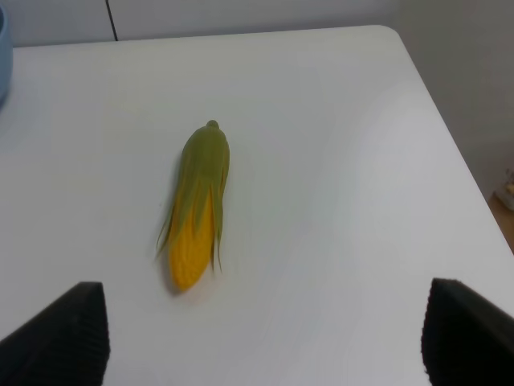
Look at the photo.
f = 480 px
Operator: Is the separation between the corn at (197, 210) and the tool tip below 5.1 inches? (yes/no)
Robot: No
